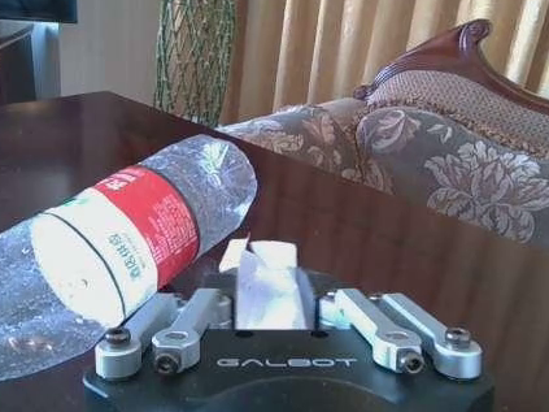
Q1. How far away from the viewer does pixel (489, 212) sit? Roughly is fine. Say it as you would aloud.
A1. One hundred twenty-four centimetres

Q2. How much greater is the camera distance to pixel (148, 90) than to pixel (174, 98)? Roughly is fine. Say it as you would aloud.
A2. Seventy-two centimetres

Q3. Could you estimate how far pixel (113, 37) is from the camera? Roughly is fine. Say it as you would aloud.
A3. Two hundred fifty-five centimetres

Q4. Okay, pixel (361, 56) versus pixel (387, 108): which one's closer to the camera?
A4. Pixel (387, 108)

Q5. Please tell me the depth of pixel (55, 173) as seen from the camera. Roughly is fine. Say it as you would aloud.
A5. Forty centimetres

